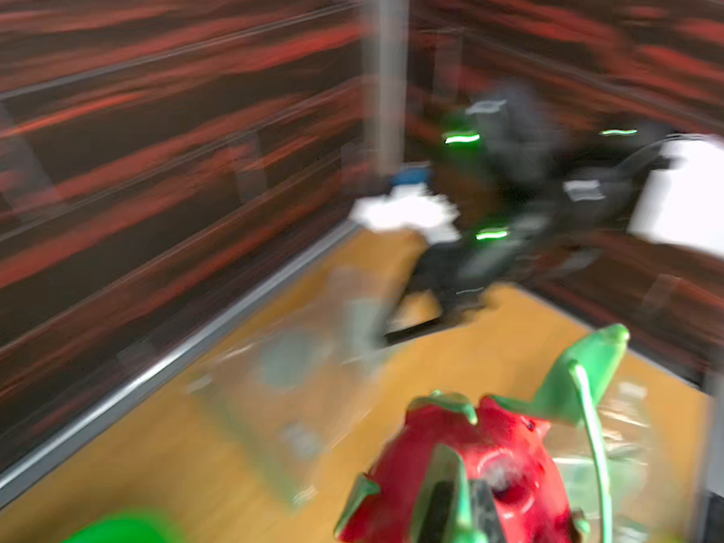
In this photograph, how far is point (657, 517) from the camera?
470mm

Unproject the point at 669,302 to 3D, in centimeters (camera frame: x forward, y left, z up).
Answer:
(58.3, -51.0, -5.0)

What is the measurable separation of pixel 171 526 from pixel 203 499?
0.04m

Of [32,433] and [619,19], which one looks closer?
[619,19]

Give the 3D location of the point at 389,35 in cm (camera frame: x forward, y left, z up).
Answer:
(69.4, -5.2, 37.7)

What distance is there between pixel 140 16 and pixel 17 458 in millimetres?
505

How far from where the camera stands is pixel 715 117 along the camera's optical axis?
42.3 cm

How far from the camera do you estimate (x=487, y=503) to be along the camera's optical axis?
0.258 feet

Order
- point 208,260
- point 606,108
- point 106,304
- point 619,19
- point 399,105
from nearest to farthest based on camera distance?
point 619,19 → point 606,108 → point 106,304 → point 208,260 → point 399,105

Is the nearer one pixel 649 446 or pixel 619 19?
pixel 619 19

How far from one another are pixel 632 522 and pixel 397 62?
2.472 ft

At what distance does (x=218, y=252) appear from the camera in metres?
0.68

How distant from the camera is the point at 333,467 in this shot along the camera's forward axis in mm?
554

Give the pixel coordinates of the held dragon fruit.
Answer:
(517,467)

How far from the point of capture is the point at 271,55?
1.901 ft

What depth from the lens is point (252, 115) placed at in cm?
60.5

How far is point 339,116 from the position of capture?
741 mm

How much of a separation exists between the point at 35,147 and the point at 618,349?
50.8 cm
